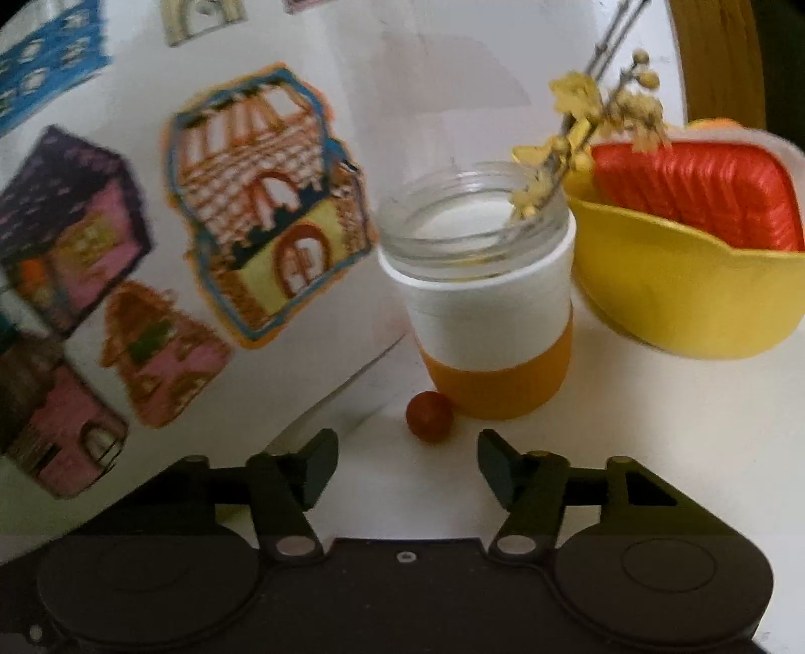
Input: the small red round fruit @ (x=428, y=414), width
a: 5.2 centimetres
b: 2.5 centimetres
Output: b: 2.5 centimetres
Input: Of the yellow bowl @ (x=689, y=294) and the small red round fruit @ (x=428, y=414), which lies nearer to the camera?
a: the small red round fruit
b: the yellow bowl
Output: b: the yellow bowl
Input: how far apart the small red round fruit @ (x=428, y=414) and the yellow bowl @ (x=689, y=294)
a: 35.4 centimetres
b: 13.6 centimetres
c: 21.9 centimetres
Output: b: 13.6 centimetres
